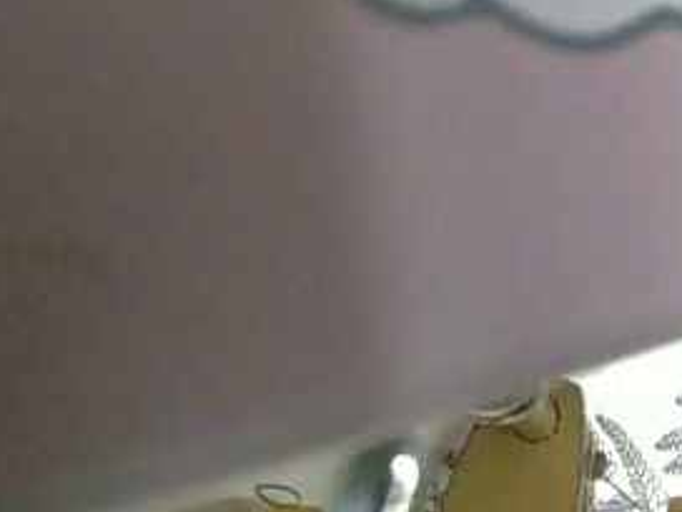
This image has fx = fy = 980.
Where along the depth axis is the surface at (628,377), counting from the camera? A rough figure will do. That's 13 cm.
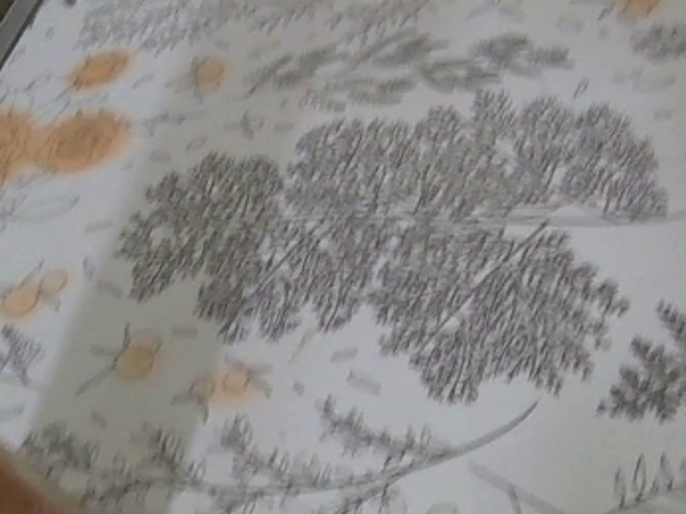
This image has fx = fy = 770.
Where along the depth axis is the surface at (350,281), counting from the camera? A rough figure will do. That's 21 cm.
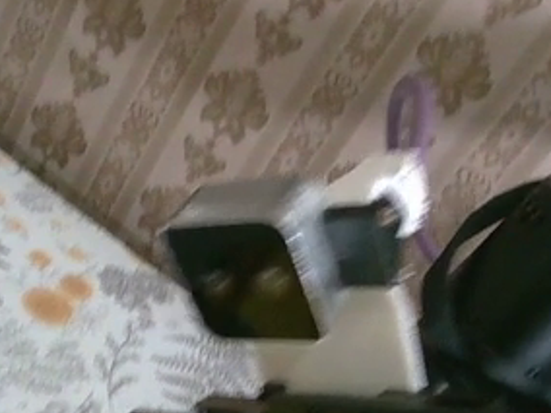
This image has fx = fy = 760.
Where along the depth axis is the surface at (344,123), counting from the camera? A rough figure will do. That's 68 cm.
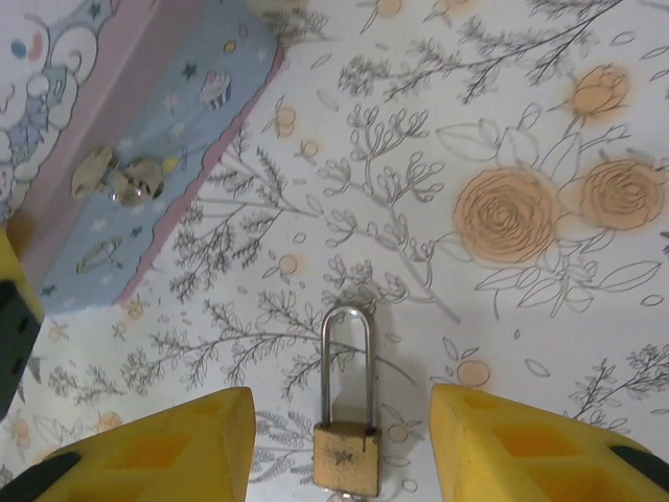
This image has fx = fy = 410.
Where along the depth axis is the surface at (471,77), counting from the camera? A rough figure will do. That's 17 cm.
